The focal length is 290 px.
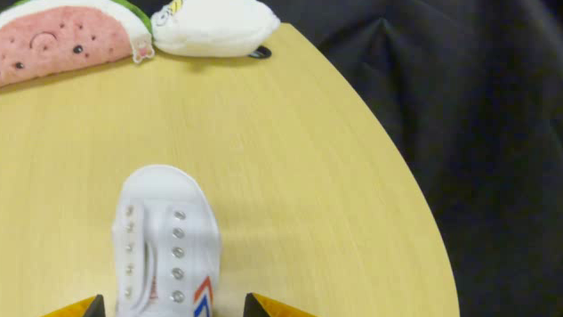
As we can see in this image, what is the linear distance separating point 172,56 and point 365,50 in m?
0.58

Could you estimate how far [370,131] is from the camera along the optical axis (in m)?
0.42

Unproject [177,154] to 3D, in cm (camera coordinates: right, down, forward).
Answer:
(-10.7, -0.5, 28.3)

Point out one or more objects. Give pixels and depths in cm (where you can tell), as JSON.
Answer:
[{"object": "watermelon-slice plush", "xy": [56, 37], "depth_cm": 26.0}, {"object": "white canvas sneaker", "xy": [164, 285]}, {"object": "wooden table", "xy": [315, 186], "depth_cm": 30.8}, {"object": "white plush", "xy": [215, 21], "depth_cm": 35.2}]

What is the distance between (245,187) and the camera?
279mm

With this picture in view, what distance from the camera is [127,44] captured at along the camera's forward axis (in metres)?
0.34

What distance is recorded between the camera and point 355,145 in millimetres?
381

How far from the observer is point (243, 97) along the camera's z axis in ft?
1.26

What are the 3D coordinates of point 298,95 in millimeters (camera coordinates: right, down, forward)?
(30, -106, 422)

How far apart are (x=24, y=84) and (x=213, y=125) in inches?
12.40

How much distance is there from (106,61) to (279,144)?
29.3 centimetres

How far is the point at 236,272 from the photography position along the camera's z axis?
0.22 metres

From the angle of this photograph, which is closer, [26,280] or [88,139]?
[26,280]

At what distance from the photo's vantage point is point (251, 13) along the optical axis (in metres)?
0.36

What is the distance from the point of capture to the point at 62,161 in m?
0.23

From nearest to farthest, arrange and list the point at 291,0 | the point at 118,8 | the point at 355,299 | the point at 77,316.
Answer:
the point at 77,316 < the point at 355,299 < the point at 118,8 < the point at 291,0

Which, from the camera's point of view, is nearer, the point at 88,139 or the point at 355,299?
the point at 355,299

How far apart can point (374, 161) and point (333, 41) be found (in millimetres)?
543
